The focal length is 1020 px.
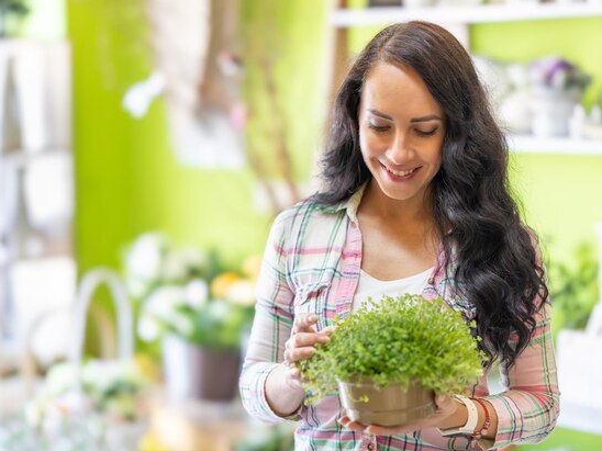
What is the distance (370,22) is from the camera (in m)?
3.51

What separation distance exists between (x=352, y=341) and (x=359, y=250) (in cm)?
27

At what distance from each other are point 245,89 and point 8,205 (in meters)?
1.15

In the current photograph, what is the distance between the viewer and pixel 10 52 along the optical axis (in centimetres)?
436

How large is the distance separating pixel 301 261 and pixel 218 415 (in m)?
2.74

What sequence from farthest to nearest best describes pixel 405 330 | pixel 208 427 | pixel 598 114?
pixel 208 427, pixel 598 114, pixel 405 330

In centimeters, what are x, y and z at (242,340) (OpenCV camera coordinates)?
(-24, 46, 411)

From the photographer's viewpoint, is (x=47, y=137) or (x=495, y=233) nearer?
(x=495, y=233)

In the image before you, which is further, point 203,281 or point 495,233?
point 203,281

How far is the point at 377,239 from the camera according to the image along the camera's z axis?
1541 millimetres

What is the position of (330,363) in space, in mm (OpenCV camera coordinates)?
(37, 174, 1286)

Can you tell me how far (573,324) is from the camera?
3064 millimetres

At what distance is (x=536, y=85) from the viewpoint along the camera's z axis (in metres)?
3.04

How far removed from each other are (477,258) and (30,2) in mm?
3541

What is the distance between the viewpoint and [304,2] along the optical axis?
4027 millimetres

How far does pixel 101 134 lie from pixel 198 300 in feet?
3.49

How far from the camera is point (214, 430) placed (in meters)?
4.01

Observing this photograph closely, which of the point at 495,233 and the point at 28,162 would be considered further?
the point at 28,162

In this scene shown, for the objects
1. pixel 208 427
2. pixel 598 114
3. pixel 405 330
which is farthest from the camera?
pixel 208 427

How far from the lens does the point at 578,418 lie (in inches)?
107

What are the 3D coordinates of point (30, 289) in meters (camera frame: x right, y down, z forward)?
(-1.20, 0.28, 4.51)

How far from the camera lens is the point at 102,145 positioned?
478cm

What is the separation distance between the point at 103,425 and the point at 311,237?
1852mm
